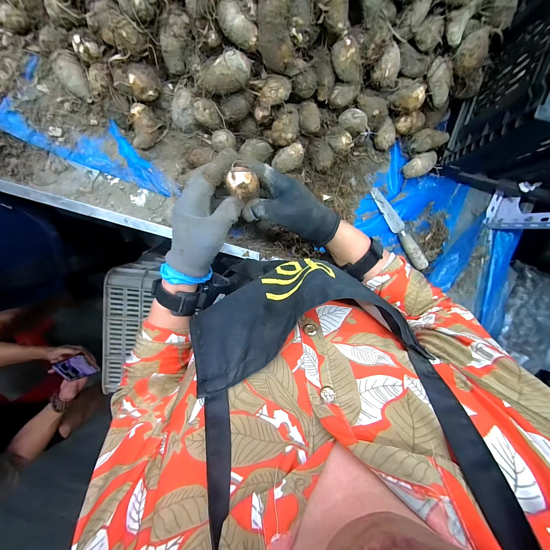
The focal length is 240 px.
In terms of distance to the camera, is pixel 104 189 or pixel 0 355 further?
pixel 0 355

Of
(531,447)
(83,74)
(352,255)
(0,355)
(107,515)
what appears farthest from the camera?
(0,355)

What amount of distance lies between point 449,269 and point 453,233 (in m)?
0.10

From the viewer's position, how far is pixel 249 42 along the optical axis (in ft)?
1.04

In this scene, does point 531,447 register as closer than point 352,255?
Yes

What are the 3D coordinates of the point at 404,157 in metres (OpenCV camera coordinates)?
(0.270, -0.243, 0.493)

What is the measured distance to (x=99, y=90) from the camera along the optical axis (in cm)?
37.0

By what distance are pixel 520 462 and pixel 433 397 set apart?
52 mm

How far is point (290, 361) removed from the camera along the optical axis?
0.710 feet

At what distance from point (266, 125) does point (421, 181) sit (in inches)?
13.53

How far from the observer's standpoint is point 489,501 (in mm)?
134

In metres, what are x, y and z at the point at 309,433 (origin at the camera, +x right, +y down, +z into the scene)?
(0.025, 0.117, 0.175)

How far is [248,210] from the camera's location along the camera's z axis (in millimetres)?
292

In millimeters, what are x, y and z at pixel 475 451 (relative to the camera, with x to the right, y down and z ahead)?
(125, 110, 148)

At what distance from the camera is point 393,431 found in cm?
16.9

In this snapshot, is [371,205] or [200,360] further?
[371,205]

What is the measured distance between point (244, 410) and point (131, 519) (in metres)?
0.10

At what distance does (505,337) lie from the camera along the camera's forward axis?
1329 millimetres

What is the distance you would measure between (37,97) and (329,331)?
0.61 meters

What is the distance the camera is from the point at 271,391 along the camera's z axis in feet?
0.66

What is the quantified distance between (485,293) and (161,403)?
0.69m

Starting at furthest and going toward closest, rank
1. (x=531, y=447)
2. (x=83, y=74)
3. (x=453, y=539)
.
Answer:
(x=83, y=74) → (x=531, y=447) → (x=453, y=539)

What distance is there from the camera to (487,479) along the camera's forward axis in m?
0.14
